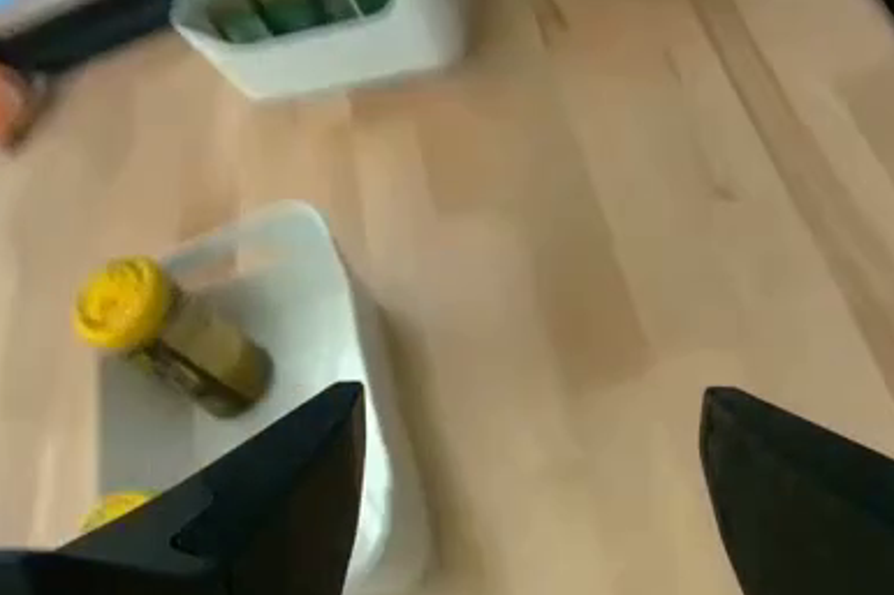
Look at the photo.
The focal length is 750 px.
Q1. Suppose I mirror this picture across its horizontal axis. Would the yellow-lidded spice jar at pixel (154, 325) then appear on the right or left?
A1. left

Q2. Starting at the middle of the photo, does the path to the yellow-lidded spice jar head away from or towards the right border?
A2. away from

